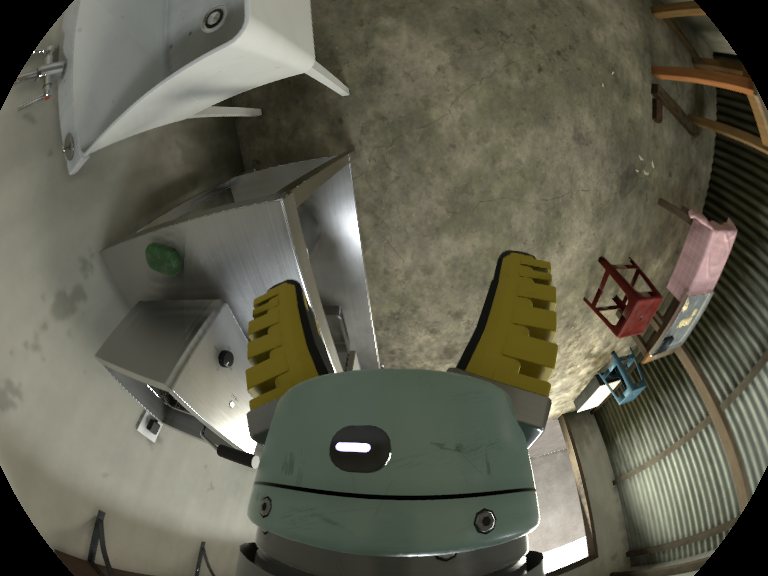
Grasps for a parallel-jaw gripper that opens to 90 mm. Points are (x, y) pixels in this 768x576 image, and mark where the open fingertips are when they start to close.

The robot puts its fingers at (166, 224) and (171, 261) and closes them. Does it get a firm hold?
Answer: No

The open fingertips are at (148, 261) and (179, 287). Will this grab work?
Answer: No

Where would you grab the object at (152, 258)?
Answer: [[152, 237], [184, 265]]

